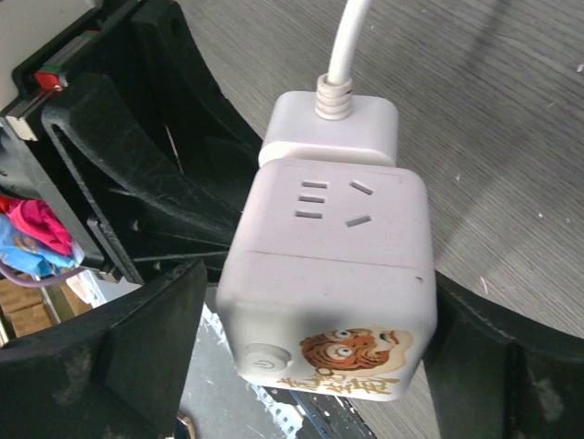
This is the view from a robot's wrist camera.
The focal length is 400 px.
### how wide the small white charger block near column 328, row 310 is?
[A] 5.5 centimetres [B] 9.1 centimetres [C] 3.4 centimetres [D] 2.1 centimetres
A

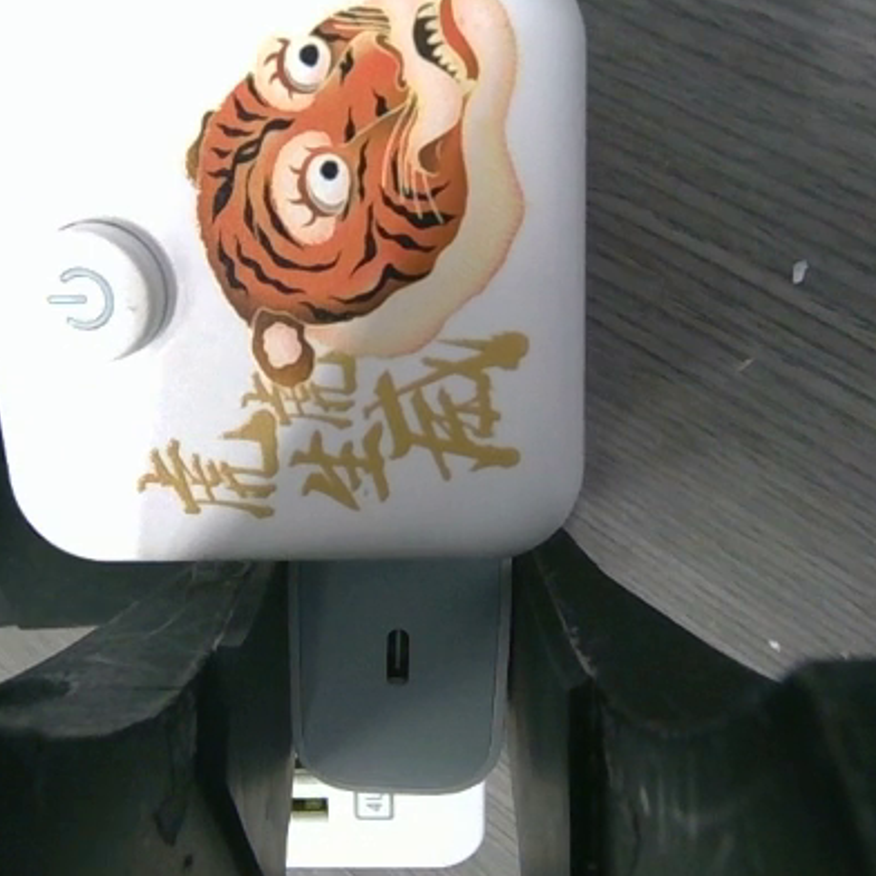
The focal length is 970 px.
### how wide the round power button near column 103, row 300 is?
1.2 centimetres

